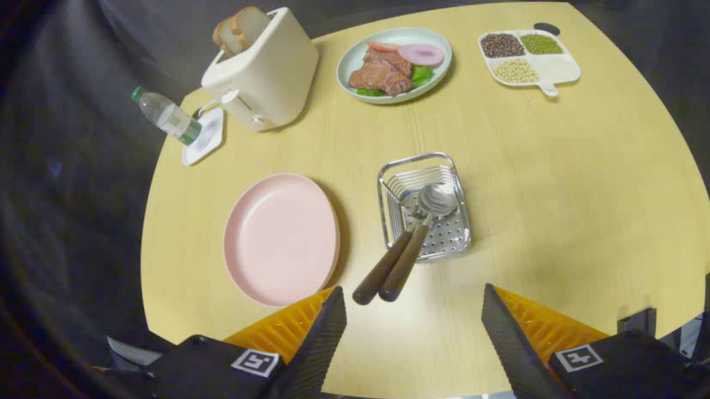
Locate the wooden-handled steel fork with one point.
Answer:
(389, 259)

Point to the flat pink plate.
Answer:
(280, 237)

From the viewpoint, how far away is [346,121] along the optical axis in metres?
0.437

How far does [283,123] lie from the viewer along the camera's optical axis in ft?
1.538

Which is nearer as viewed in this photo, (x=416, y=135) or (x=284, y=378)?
(x=284, y=378)

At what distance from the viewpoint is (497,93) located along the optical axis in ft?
1.153

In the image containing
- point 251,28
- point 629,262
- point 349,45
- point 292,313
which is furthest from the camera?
point 349,45

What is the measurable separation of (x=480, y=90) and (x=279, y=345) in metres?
0.431

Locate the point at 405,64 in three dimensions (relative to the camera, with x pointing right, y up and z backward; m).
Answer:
(0.071, 0.245, -0.393)

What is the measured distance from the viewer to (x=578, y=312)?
0.214 meters

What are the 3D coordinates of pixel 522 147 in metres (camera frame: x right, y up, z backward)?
(0.214, 0.076, -0.309)

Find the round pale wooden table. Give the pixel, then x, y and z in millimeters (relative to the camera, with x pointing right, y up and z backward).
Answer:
(566,207), at (246, -15, -262)

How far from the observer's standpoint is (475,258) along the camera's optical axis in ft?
0.951

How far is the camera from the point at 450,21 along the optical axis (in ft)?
1.480

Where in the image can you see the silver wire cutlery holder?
(447, 167)

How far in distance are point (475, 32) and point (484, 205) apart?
0.402 metres

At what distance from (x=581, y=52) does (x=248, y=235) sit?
684 mm

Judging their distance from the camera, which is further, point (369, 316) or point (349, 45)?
point (349, 45)

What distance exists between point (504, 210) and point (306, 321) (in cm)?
27.2

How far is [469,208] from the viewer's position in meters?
0.312

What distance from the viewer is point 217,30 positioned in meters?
0.351
